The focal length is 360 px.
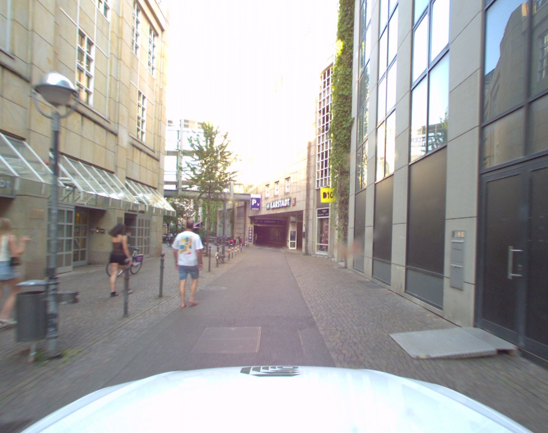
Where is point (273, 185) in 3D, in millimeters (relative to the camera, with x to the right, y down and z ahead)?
(-127, -2701, 32418)

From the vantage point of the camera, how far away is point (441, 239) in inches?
262

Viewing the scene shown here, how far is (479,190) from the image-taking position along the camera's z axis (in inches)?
215

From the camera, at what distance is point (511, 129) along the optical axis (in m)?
5.36

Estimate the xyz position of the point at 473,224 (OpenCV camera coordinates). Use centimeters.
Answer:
(303, 13, 553)

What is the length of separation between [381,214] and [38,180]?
9267mm

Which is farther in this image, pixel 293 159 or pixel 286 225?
pixel 286 225

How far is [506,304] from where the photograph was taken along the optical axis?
4702mm

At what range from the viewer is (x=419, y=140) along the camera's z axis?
26.3 ft

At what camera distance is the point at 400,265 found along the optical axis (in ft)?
28.6

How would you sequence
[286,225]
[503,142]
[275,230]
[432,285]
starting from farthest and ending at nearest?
[275,230] → [286,225] → [432,285] → [503,142]

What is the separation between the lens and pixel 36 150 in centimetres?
985

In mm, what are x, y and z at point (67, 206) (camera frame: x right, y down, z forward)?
(-7052, -319, 11957)

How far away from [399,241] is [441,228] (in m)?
2.11

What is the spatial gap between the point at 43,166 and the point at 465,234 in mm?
10641

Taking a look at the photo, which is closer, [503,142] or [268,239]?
[503,142]

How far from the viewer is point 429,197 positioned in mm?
7269

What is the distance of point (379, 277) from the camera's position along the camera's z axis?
1078cm

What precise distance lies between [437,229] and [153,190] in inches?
622

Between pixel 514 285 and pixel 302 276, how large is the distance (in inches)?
327

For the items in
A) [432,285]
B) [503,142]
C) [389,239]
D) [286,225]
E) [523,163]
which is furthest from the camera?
[286,225]

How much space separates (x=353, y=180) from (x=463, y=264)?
925 centimetres

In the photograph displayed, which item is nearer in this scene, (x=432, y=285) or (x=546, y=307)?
(x=546, y=307)
